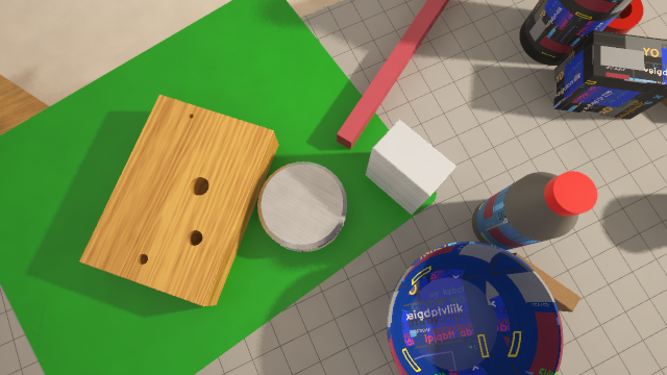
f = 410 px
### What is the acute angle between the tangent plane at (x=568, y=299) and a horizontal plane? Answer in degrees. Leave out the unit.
1

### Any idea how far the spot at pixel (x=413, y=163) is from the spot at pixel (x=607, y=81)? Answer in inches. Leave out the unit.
8.2

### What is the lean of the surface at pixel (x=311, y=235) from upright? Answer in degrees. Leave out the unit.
90

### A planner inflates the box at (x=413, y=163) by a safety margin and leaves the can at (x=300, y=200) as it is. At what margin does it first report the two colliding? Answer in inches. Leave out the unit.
1.2

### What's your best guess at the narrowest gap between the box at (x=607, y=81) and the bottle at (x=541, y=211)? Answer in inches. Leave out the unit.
4.6

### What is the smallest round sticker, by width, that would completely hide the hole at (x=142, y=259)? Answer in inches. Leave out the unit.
0.4

